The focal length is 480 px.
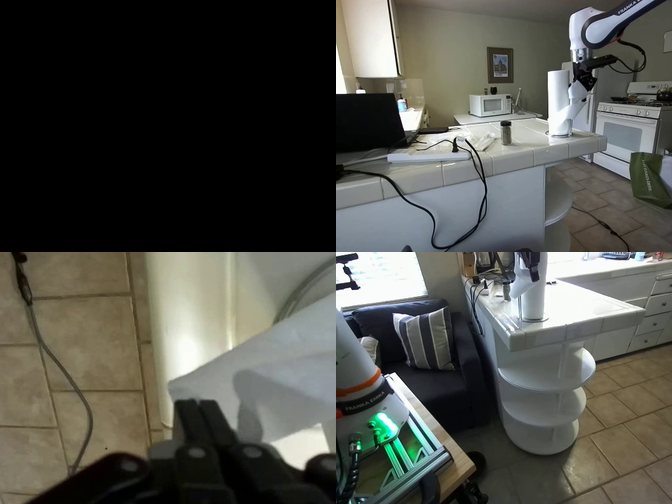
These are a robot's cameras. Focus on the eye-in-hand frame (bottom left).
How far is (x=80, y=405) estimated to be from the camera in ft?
4.993

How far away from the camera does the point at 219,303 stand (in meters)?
0.304

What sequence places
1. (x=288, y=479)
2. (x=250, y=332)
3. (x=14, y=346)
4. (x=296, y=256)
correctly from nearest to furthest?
(x=288, y=479) < (x=296, y=256) < (x=250, y=332) < (x=14, y=346)

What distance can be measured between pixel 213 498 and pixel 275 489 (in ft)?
0.048

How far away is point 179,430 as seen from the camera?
0.500 ft

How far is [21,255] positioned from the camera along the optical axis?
4.249 feet

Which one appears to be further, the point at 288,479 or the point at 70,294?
the point at 70,294

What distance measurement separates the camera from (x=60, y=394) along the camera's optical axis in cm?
151.2

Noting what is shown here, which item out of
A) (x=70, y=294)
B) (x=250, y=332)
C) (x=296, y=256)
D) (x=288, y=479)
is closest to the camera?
(x=288, y=479)

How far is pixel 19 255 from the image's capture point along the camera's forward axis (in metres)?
1.294

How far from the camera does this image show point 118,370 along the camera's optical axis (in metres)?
1.440

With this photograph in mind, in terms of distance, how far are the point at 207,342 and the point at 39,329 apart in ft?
3.837

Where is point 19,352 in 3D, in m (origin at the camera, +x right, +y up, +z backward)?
(-0.461, 0.080, -1.457)

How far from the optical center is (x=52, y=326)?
1395 millimetres

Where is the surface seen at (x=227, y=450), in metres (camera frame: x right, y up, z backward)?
(0.016, -0.020, -0.137)

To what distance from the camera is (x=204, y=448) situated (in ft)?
0.437

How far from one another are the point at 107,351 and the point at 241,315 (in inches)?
44.40

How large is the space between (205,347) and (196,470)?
20.3 cm

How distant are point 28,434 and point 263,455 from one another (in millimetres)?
1580

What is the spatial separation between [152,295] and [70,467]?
4.725ft

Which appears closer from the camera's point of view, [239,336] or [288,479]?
[288,479]

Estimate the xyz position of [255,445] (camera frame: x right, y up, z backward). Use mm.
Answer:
(24, -19, -136)

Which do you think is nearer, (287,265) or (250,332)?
(287,265)
